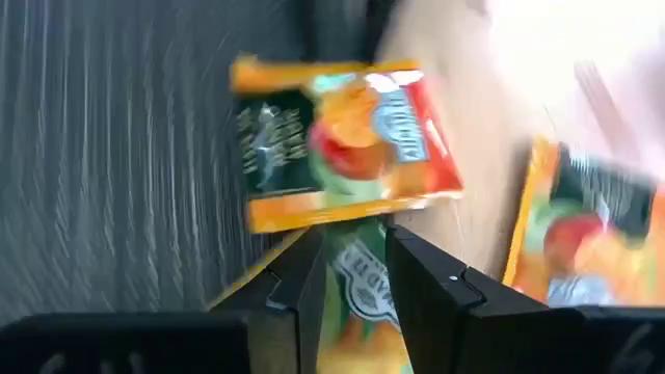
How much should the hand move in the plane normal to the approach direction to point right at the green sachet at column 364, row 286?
right 0.1 centimeters / down 1.6 centimeters
